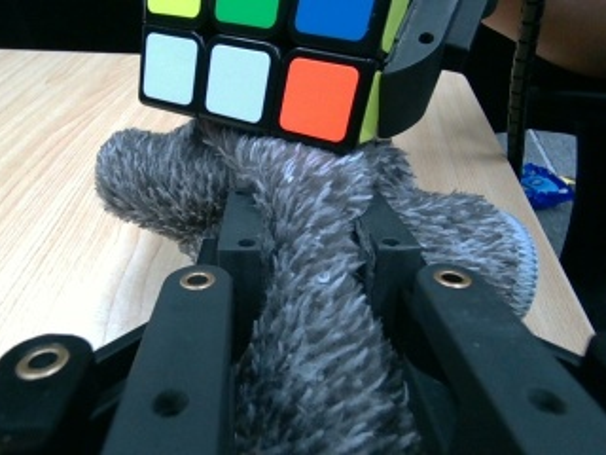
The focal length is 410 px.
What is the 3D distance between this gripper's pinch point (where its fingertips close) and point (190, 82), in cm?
5.5

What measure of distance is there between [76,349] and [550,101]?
14.29 inches

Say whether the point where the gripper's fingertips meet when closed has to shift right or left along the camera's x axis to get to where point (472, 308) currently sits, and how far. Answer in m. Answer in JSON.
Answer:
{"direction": "right", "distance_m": 0.026}

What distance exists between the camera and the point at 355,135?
99mm

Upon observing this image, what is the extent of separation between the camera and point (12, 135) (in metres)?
0.314

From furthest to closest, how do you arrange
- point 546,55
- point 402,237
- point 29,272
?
point 546,55
point 29,272
point 402,237

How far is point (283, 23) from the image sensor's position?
11.0 cm

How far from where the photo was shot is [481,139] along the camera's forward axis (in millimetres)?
336

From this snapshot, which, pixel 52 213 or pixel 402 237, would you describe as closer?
pixel 402 237

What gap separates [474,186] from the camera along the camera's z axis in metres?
0.290

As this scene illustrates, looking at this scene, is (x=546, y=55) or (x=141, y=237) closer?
(x=141, y=237)

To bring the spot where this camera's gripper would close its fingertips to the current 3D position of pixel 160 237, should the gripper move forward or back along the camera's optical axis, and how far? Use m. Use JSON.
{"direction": "forward", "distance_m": 0.130}

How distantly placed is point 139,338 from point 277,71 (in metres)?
0.077

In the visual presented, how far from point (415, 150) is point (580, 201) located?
203mm

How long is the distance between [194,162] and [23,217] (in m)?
0.194

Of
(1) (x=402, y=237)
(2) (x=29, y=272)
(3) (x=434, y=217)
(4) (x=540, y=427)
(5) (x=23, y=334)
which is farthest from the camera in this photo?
(2) (x=29, y=272)

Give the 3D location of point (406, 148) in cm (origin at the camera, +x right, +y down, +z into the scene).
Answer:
(7.8, -6.0, 32.1)

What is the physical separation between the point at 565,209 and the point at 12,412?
4.650ft

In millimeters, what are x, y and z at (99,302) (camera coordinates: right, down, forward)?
(-106, 39, 206)

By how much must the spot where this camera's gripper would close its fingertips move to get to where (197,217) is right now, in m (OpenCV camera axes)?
(-0.035, -0.005, 0.015)

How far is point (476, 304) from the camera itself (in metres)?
0.072

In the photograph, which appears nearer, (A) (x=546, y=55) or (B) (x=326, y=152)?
(B) (x=326, y=152)

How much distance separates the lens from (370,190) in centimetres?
10.0

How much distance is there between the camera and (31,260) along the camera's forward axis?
8.79 inches

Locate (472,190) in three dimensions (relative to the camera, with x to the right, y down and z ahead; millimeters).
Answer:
(115, -25, 288)

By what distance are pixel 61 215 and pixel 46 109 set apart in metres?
0.155

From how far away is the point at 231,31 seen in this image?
11.1cm
